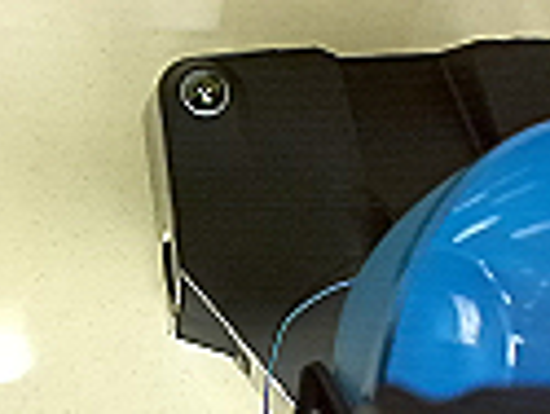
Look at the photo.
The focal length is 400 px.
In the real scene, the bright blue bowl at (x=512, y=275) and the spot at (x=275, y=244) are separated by 0.262 metres, point to point.
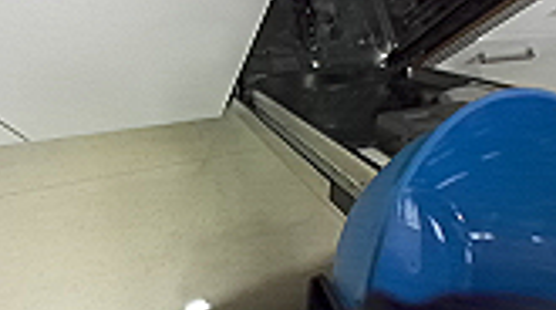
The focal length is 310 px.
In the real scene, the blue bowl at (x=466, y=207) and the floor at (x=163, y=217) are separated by 0.819 metres, point to point.
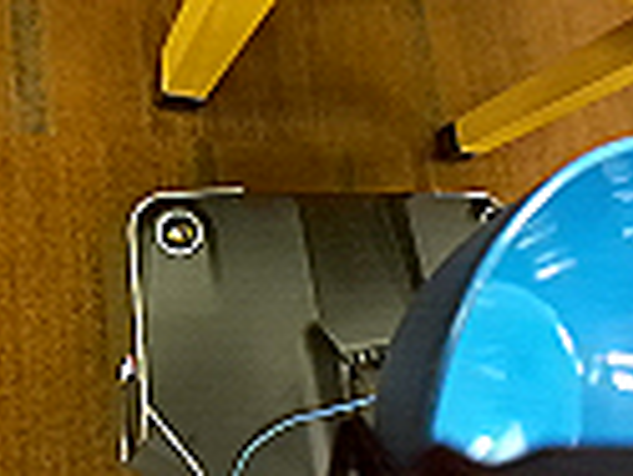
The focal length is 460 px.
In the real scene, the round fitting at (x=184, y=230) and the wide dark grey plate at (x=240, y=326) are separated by 0.134 metres, point to point.
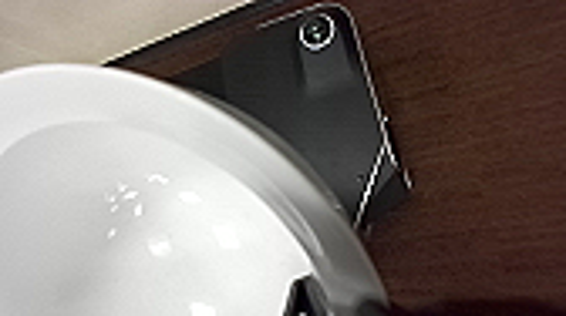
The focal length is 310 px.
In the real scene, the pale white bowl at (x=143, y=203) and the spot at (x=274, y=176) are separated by 0.093 metres, point to point.
